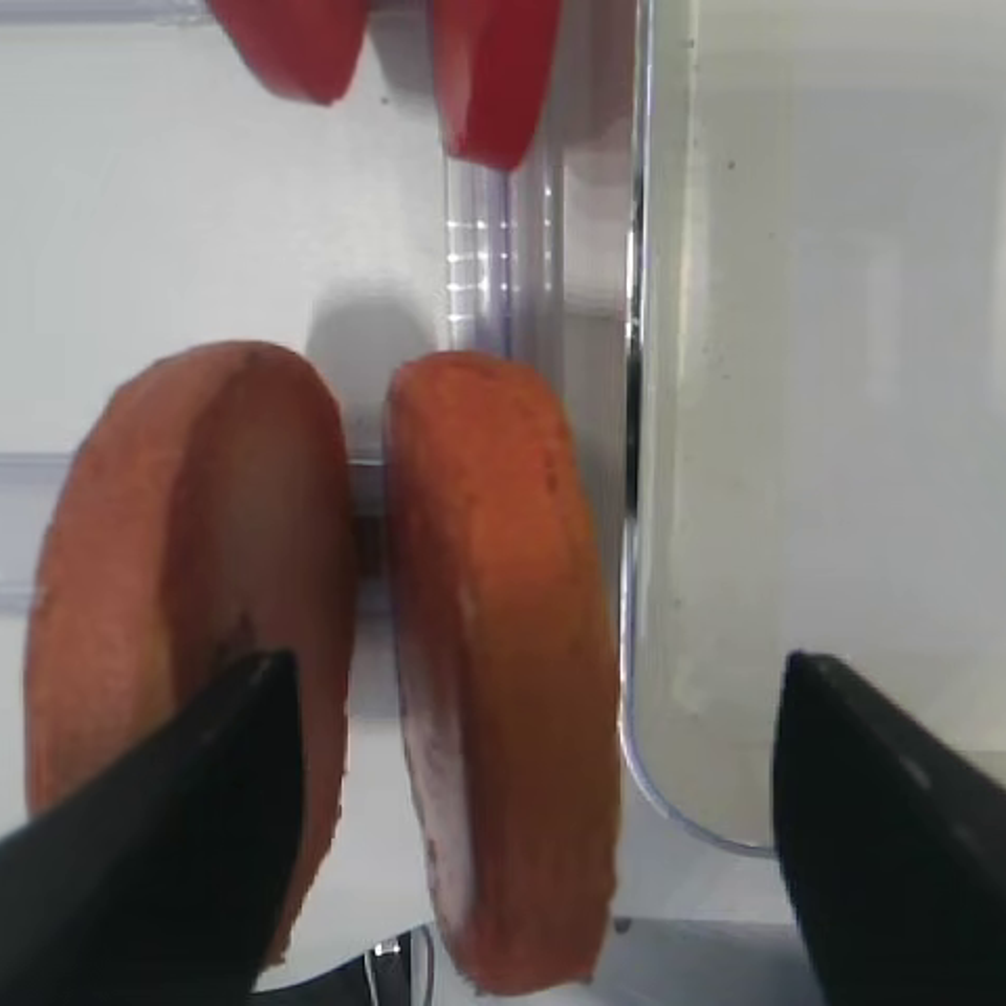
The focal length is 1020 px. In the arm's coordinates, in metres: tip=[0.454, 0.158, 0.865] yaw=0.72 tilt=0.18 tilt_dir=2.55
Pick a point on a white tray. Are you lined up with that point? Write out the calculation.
White tray: at (648, 525)
Going straight down, the gripper lands at: (541, 694)
Error right in the picture ≈ 0.019 m
Error up in the picture ≈ -0.003 m
Picture right, in the arm's axes = (cos(yaw), sin(yaw)) = (cos(0.72), sin(0.72)) = (0.752, 0.659)
Picture up, in the arm's axes = (-sin(yaw), cos(yaw)) = (-0.659, 0.752)
Move = error right · picture right + error up · picture up = 0.019 · (0.752, 0.659) + (-0.003) · (-0.659, 0.752) = (0.016, 0.010) m
New position = tip + move = (0.454, 0.158) + (0.016, 0.010) = (0.470, 0.168) m
Length of the move = √(0.016² + 0.010²) = 0.019 m
Lined up (within 0.02 m)? 0.019 < 0.02, so yes
